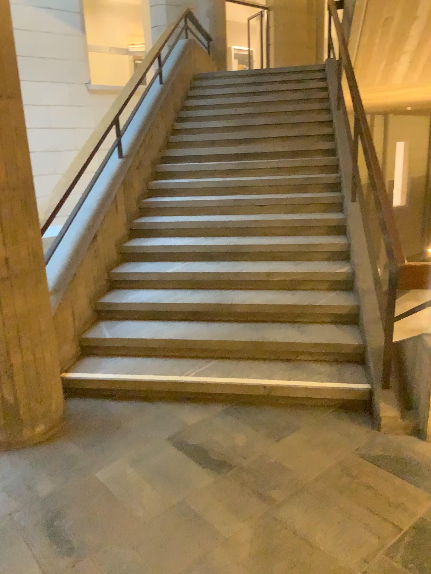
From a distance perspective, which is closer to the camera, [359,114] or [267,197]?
[359,114]

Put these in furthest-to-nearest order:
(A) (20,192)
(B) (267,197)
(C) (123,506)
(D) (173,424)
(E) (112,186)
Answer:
(B) (267,197), (E) (112,186), (D) (173,424), (A) (20,192), (C) (123,506)

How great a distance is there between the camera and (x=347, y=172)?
13.4 ft

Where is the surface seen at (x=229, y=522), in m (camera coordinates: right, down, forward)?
(0.06, 1.02, 2.01)

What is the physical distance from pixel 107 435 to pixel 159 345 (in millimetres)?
787

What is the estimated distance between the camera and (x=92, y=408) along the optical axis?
9.66ft

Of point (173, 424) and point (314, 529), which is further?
point (173, 424)

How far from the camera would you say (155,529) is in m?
1.99

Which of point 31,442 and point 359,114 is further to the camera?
point 359,114

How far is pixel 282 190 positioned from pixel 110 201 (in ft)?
5.30

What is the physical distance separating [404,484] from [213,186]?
10.8ft

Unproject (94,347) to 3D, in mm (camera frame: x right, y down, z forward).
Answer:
(-847, 472, 3369)

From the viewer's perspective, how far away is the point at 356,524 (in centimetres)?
197

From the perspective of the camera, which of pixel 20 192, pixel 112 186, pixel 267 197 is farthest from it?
pixel 267 197

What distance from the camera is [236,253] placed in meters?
4.00

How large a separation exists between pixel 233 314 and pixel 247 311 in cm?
10

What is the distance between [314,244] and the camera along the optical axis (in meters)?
3.95

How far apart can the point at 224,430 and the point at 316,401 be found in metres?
0.60

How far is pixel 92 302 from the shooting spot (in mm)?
3617

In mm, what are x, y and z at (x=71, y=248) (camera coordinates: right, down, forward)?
(-963, -215, 3227)

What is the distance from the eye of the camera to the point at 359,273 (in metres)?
3.63

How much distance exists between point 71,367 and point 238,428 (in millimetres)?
1278

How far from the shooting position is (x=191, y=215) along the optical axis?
4438 mm
